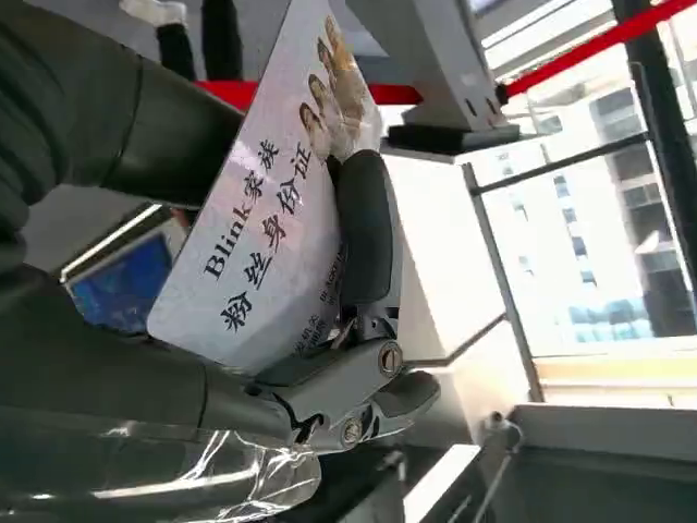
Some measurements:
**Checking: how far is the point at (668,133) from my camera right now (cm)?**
290.3 cm.

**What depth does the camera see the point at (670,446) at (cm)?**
291.4 cm.

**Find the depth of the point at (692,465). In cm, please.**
281.8 cm.

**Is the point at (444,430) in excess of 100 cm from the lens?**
Yes.

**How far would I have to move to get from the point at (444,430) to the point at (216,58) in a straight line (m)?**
2.763 m.

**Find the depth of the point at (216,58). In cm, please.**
169.3 cm.

